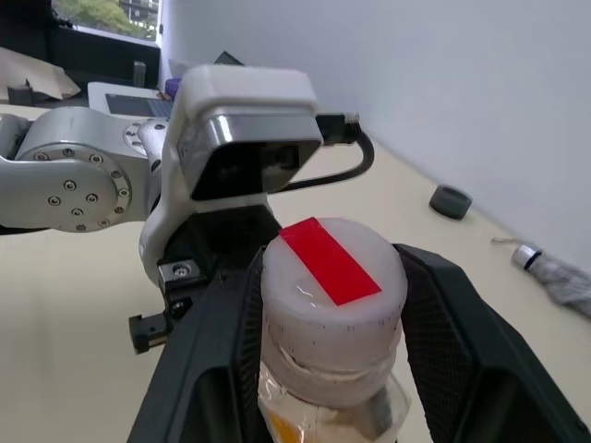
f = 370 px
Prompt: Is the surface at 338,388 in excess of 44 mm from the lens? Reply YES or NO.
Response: YES.

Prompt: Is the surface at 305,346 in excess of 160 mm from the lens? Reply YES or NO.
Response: NO.

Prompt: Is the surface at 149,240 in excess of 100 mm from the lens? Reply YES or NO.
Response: YES.

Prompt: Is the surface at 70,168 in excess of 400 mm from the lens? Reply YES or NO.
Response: NO.

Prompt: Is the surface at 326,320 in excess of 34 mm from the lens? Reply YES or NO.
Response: YES.

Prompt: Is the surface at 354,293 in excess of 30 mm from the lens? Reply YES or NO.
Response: YES.

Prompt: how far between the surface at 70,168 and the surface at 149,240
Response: 61 mm.

